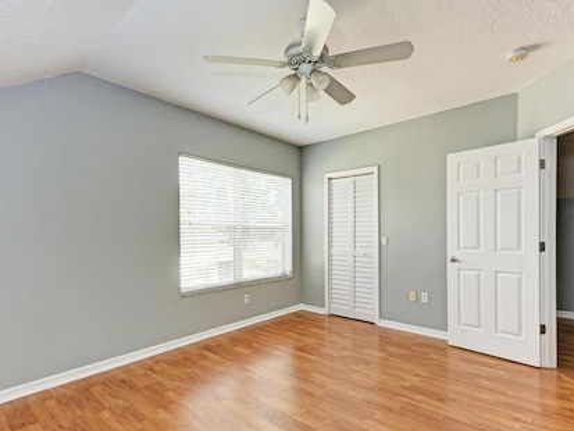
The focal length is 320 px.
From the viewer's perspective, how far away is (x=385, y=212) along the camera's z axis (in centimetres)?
419

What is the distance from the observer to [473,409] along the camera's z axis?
7.03 ft

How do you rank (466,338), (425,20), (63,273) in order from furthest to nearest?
(466,338) → (63,273) → (425,20)

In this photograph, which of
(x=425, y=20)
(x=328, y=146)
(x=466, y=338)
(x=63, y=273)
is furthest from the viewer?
(x=328, y=146)

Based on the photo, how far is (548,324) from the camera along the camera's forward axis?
2.79m

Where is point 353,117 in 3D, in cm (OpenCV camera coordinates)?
(79, -114, 388)

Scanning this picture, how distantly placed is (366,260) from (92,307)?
3209 millimetres

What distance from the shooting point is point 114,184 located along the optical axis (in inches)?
120

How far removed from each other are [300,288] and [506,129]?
3.32m

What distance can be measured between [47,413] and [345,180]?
13.1ft

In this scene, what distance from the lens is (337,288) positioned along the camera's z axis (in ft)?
15.3

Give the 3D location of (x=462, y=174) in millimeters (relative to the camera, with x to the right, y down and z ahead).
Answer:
(1820, -413, 3368)

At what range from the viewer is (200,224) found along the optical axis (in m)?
3.76

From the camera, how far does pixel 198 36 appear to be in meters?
2.28

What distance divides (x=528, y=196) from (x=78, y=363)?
4212 mm

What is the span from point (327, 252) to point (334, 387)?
94.1 inches

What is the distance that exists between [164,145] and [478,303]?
141 inches

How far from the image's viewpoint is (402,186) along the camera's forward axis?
4.05 metres

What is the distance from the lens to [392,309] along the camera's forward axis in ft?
13.3

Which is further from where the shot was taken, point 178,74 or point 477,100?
point 477,100

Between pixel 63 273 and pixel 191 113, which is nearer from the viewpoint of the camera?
pixel 63 273

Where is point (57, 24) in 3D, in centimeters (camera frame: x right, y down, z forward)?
(-127, -105, 185)

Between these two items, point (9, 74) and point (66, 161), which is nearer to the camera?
point (9, 74)
